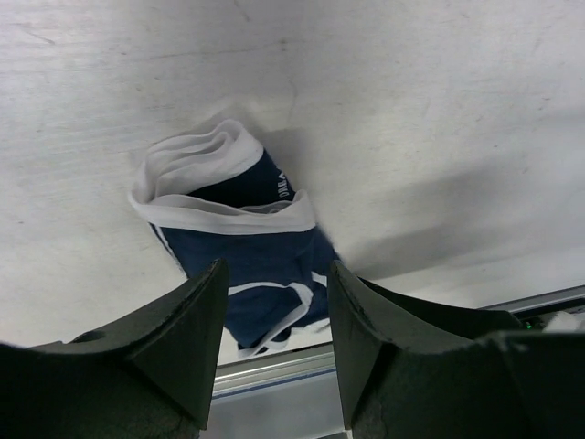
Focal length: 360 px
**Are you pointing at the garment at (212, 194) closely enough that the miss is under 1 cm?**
no

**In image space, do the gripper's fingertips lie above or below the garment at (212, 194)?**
below

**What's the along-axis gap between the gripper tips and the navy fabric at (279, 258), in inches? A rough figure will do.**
1

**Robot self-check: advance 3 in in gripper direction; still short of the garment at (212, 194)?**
no

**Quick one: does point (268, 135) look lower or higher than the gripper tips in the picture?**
higher

